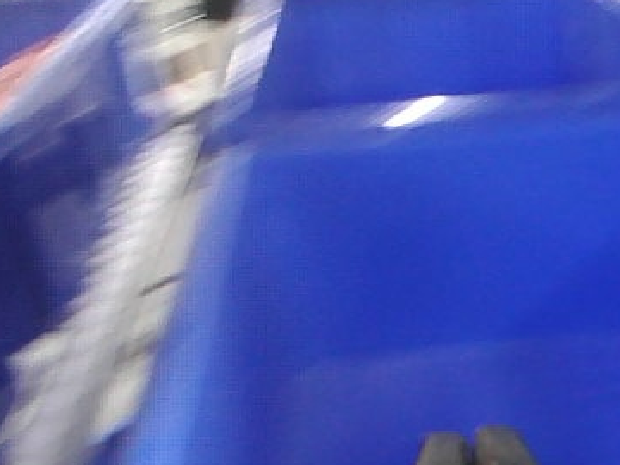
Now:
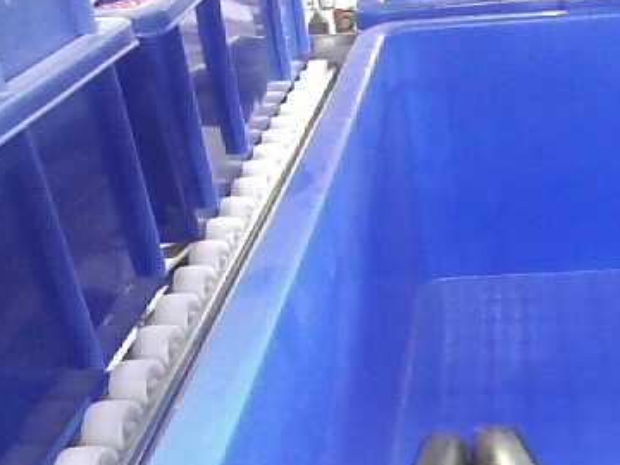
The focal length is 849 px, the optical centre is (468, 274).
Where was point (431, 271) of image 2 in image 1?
[305, 363]
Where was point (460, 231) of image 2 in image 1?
[330, 326]
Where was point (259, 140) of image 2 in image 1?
[123, 224]
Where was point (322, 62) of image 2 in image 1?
[183, 132]
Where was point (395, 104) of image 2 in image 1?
[262, 221]
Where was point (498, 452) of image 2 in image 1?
on the gripper
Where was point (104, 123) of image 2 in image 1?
out of view
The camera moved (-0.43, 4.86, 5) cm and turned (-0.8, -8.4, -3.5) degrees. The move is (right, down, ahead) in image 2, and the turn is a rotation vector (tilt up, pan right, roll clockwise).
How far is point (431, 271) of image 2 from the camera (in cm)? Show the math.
Match in image 1: (305, 363)
Lens distortion: small
With the camera's turn undone = (305, 363) rotated by (0.8, 8.4, 3.5) degrees = (427, 343)
Disparity in y = 343 - 271 = 72 px
Pixels from centre = 343 - 274 = 69 px
Depth = (focal length · move down - pixels from centre · move ahead) / disparity = (849 · 4.86 - 69 · 5) / 72 = (4126.14 - 345) / 72 = 3781.14 / 72 = 52.5 cm
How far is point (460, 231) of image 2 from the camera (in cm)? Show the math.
Match in image 1: (330, 326)
Lens distortion: small
With the camera's turn undone = (330, 326) rotated by (0.8, 8.4, 3.5) degrees = (453, 309)
Disparity in y = 309 - 231 = 78 px
Pixels from centre = 309 - 274 = 35 px
Depth = (focal length · move down - pixels from centre · move ahead) / disparity = (849 · 4.86 - 35 · 5) / 78 = (4126.14 - 175) / 78 = 3951.14 / 78 = 50.7 cm
